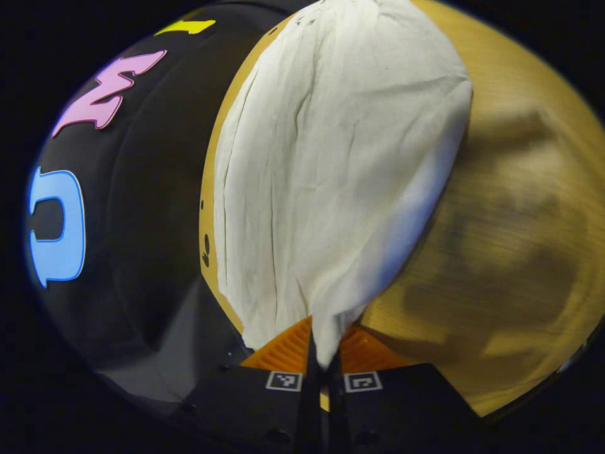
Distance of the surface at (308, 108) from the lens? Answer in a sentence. Judging by eye, the surface at (308, 108) is 15.4 centimeters from the camera.
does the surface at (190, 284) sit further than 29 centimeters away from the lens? Yes.
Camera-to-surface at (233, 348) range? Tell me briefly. The surface at (233, 348) sits 53.4 centimeters from the camera.
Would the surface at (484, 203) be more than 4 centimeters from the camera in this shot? Yes.
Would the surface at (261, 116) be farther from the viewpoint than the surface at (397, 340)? Yes.
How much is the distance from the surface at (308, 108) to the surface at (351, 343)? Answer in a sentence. The surface at (308, 108) and the surface at (351, 343) sit about 20.9 centimeters from each other.
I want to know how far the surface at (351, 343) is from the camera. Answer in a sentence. Relative to the camera, the surface at (351, 343) sits at a depth of 9.7 centimeters.
